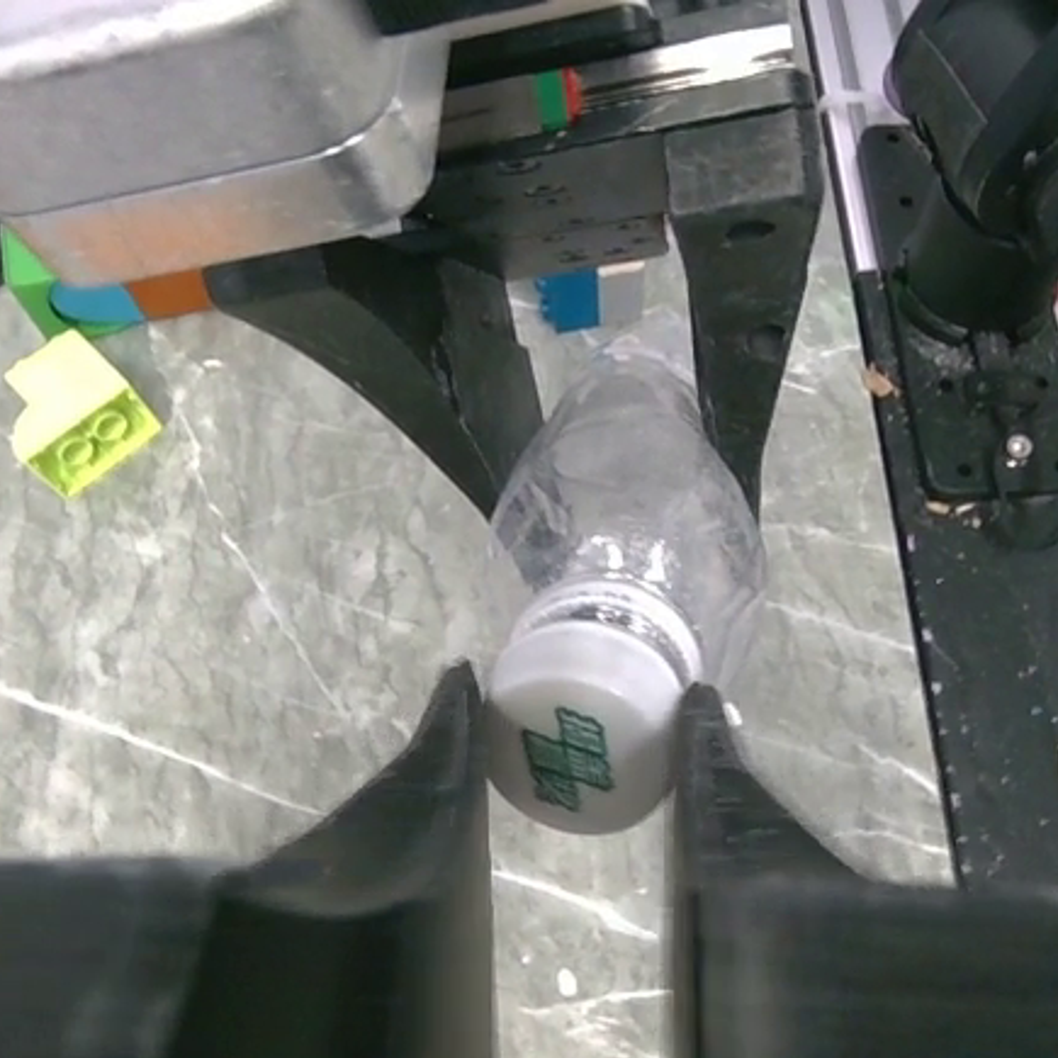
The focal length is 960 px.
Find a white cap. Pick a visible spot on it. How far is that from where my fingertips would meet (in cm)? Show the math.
Where the fingertips would meet: at (603, 703), depth ≈ 14.9 cm
White cap: at (582, 691), depth ≈ 13.0 cm
Forward = object depth − fingertip depth = 13.0 − 14.9 = -1.9 cm
Right of the fingertips ≈ -0.2 cm
Down from the fingertips ≈ -0.4 cm
Total distance = √(forward² + right² + down²) = √((-1.9)² + (-0.2)² + (-0.4)²) = 2.0 cm
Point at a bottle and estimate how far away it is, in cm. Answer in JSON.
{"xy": [626, 560], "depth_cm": 15.8}
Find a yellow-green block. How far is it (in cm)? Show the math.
Pixel: (86, 424)
Edges: (15, 454), (120, 375)
Span in the image = √((120 − 15)² + (454 − 375)²) = 131 px
Actual span ≈ 4.7 cm
Distance = focal length × actual span / span in the image = 960 × 4.7 / 131 = 34.4 cm
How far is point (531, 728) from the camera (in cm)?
13.2
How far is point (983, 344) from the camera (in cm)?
39.3
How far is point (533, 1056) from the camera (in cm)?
6.3
